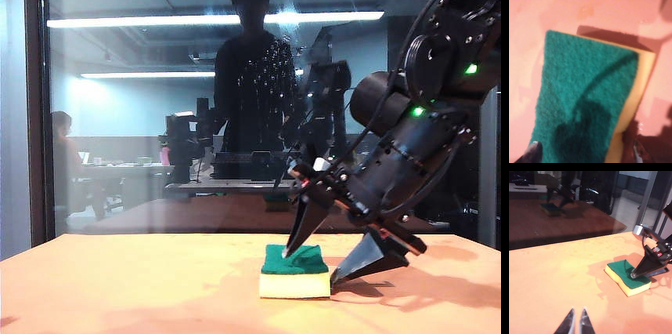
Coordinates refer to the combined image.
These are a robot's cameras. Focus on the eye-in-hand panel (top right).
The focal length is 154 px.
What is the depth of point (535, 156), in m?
0.090
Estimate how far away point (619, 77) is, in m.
0.081
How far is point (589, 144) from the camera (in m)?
0.094
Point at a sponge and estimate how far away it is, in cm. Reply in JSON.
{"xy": [587, 98], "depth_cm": 9.3}
